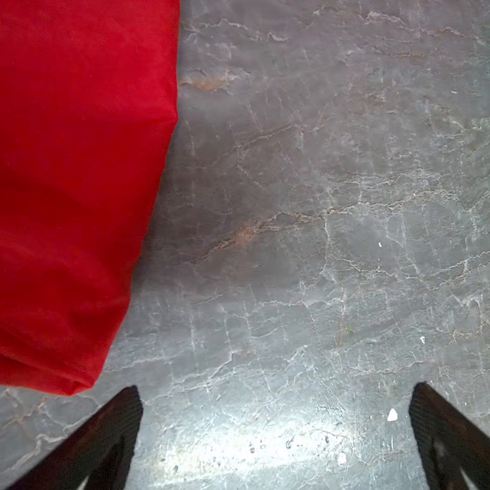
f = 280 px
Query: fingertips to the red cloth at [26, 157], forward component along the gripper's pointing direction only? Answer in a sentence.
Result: Counting only the direction the gripper points, the red cloth at [26, 157] is ahead of the jaw tips by 82 mm.
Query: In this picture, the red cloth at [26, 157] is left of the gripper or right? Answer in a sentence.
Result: Aligning the TCP with the red cloth at [26, 157] requires a shift to the left.
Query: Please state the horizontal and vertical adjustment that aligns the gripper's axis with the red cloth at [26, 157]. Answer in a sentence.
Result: The sideways and vertical offset from the gripper's axis to the red cloth at [26, 157] is 124 mm left and 62 mm up.
